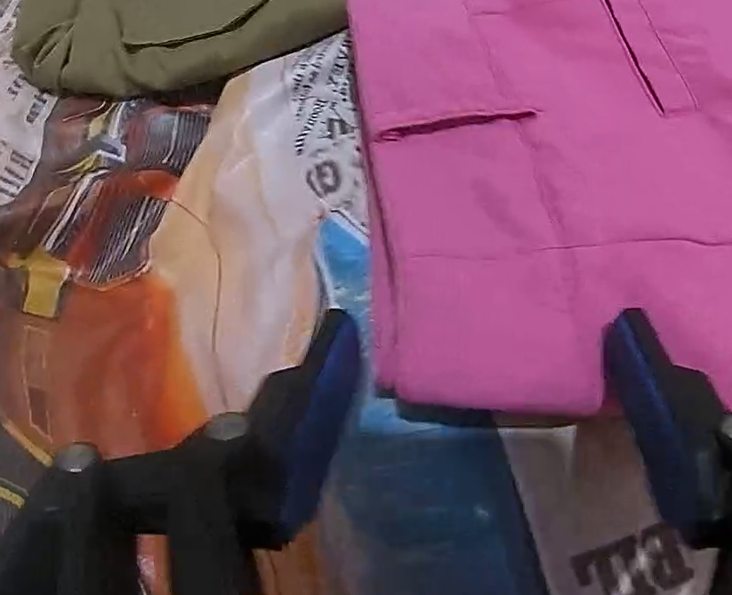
Of the point at (x=531, y=136) and the point at (x=252, y=277), the lower depth value goes to the point at (x=531, y=136).
The real-world distance between the point at (x=531, y=136) and the point at (x=81, y=168) is approximately 22.9 centimetres.
A straight line from the point at (x=268, y=297) to the point at (x=252, y=277) would be 2.0 centimetres long.
In this photo, of the point at (x=615, y=373) and the point at (x=81, y=168), the one closer to the camera is the point at (x=615, y=373).
